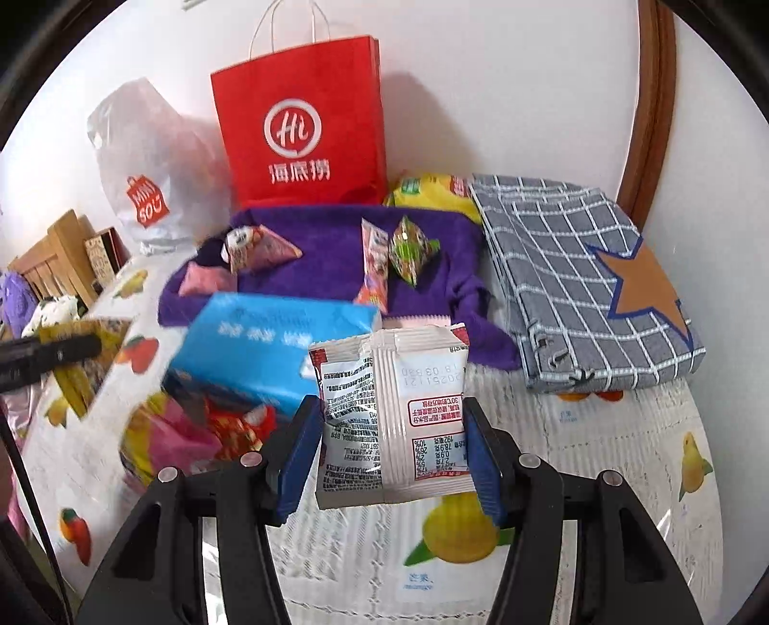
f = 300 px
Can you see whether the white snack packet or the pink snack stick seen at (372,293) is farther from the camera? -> pink snack stick
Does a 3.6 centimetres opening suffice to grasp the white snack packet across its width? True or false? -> False
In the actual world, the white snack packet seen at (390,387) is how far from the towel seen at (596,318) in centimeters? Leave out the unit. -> 24.9
